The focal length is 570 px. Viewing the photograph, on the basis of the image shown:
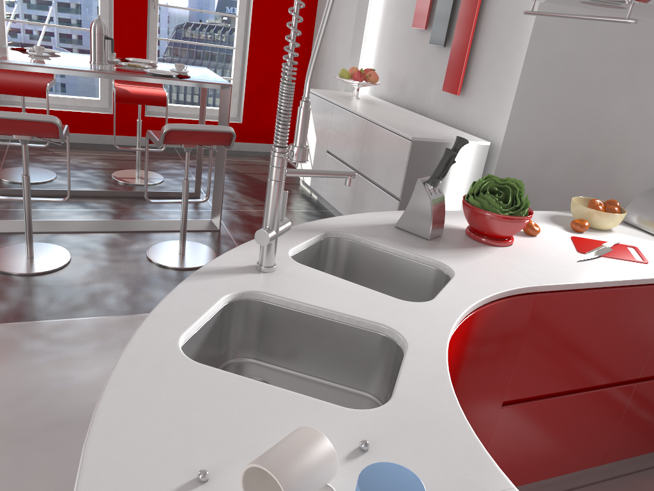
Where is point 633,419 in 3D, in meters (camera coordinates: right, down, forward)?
(1.12, 0.63, 2.07)

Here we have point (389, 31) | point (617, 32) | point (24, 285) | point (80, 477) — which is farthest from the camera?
point (389, 31)

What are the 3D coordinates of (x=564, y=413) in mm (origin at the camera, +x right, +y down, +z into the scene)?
(789, 556, 1878)

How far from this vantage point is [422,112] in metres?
4.56

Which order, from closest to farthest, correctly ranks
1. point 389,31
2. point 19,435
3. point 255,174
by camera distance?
point 19,435
point 389,31
point 255,174

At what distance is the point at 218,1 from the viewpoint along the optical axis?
563 centimetres

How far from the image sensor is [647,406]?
2.07 meters

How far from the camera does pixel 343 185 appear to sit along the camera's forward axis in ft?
14.3

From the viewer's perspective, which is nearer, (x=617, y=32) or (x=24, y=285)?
(x=617, y=32)

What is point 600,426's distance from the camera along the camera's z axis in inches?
78.6

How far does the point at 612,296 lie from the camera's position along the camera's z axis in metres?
1.72

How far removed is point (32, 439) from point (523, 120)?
287 centimetres

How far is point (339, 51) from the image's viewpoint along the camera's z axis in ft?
17.9

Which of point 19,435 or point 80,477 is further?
point 19,435

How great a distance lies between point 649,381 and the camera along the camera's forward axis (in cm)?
201

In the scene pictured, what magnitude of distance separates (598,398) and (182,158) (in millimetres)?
4539

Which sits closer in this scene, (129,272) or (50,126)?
(50,126)

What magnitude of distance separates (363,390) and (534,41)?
2.61m

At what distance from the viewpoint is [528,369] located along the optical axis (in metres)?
1.71

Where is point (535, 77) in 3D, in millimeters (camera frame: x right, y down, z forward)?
(1167, -942, 3169)

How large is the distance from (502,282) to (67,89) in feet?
16.8

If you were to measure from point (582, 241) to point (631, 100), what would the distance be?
1.06m

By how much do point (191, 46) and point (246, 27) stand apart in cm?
60
